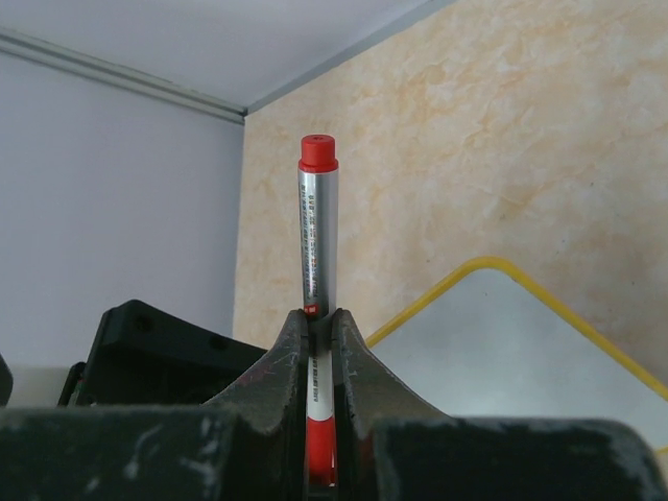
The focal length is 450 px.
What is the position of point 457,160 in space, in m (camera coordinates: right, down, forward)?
(0.137, -0.100, 0.500)

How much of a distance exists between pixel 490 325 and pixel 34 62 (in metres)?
0.804

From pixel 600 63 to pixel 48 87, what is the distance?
2.570 feet

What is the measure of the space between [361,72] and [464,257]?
32.0 centimetres

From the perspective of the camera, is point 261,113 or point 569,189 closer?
point 569,189

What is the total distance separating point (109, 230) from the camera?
776mm

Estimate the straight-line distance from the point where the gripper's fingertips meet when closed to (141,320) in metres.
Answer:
0.084

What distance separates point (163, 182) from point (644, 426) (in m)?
0.794

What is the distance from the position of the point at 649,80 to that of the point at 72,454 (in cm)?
45.9

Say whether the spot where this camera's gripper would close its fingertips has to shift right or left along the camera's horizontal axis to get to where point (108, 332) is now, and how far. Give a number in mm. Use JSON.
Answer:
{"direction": "left", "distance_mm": 86}

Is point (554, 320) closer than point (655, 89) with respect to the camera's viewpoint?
Yes

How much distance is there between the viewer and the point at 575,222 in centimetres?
39.8

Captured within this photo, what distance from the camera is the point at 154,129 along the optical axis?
83.7 centimetres

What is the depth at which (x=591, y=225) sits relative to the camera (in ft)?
1.271

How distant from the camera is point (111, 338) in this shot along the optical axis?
0.569 feet

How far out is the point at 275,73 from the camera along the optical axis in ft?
2.561

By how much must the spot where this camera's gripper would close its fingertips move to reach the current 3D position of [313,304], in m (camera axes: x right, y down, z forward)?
(-0.003, -0.006, -0.020)

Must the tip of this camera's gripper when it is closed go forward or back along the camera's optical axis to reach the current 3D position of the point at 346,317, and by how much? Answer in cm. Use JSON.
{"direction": "back", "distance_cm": 2.3}

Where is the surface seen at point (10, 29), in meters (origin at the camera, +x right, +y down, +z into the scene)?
(-0.492, -0.336, 0.686)

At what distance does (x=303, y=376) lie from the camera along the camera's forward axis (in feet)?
0.283

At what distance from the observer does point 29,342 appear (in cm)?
69.4

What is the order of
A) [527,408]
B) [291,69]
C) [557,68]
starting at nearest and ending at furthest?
[527,408] < [557,68] < [291,69]

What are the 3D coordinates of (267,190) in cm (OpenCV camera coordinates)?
(-11.7, -10.6, 80.3)

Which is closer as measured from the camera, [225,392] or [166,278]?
[225,392]

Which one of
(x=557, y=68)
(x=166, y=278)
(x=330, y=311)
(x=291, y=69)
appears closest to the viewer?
(x=330, y=311)

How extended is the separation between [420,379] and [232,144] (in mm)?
737

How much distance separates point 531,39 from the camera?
0.446 metres
